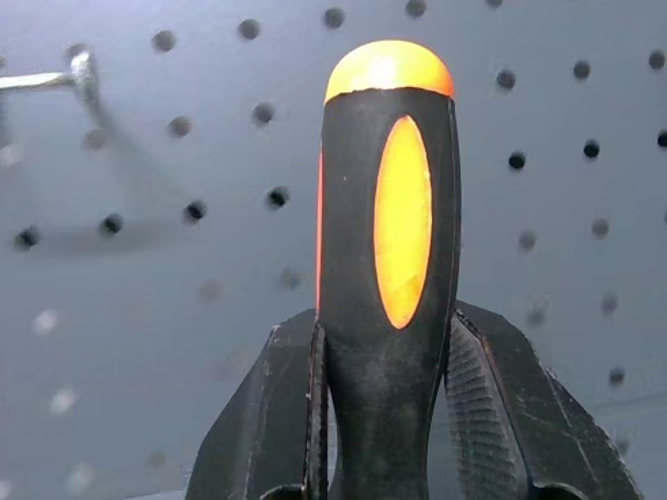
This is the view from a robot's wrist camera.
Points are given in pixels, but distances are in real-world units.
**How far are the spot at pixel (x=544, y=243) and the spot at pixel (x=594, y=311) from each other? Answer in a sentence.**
The spot at pixel (x=544, y=243) and the spot at pixel (x=594, y=311) sit about 1.1 inches from each other.

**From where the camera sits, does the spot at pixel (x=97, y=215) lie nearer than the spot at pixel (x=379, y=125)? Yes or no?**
no

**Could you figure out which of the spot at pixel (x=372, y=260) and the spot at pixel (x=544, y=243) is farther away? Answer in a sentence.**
Of the spot at pixel (x=372, y=260) and the spot at pixel (x=544, y=243), the one farther from the camera is the spot at pixel (x=544, y=243).

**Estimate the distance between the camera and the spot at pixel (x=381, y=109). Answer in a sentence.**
The camera sees the spot at pixel (x=381, y=109) at a depth of 3.3 inches.

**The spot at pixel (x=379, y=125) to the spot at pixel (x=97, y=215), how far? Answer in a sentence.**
The distance from the spot at pixel (x=379, y=125) to the spot at pixel (x=97, y=215) is 4.0 inches.

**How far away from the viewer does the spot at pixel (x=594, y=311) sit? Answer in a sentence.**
In this image, the depth of the spot at pixel (x=594, y=311) is roughly 6.6 inches.

